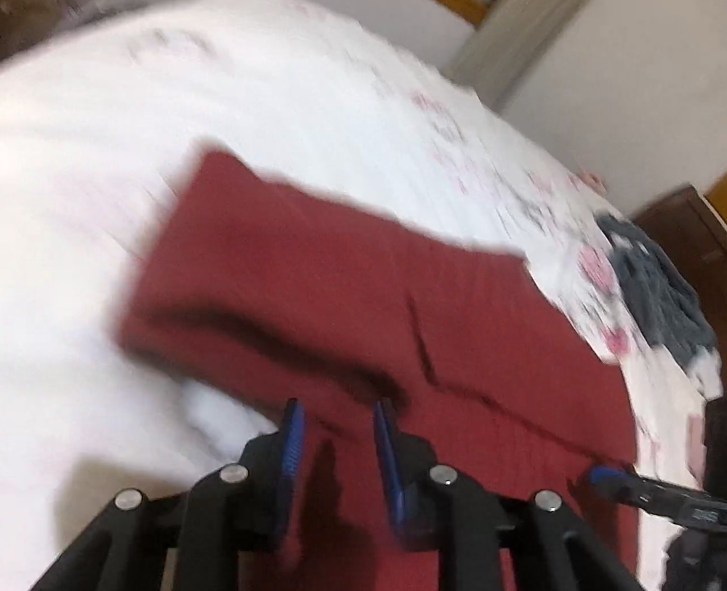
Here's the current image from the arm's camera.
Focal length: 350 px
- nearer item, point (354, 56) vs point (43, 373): point (43, 373)
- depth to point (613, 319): 56 cm
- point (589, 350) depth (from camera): 43 cm
